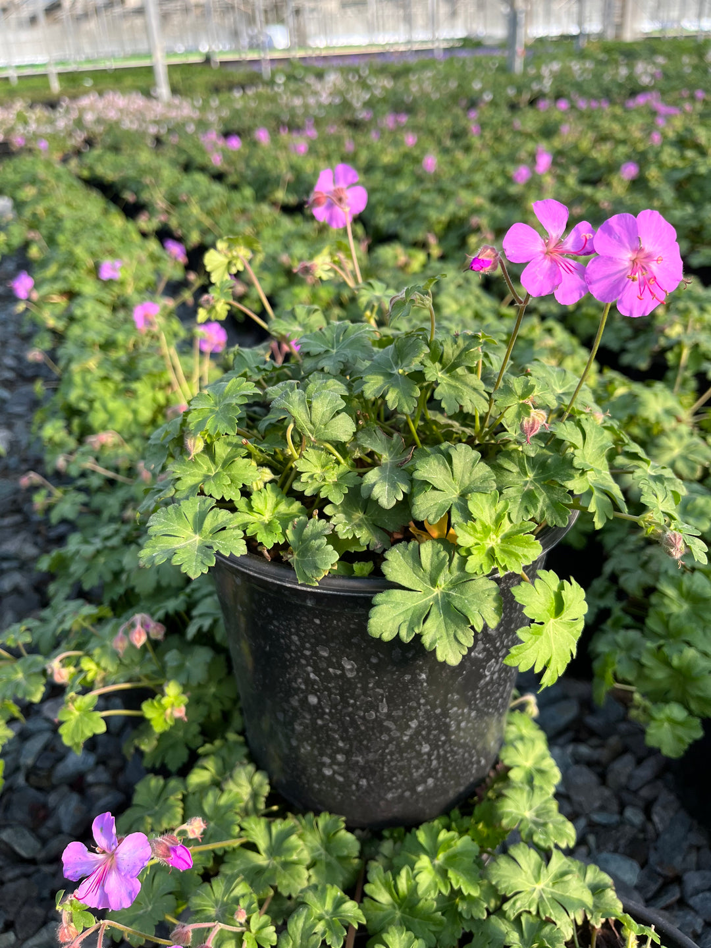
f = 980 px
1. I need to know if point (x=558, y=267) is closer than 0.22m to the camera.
No
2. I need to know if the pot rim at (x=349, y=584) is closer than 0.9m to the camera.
Yes
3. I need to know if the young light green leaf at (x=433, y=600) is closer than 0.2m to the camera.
No
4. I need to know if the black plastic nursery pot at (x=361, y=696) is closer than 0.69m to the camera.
Yes
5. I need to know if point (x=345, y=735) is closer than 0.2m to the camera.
No
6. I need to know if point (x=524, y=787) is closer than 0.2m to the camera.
No
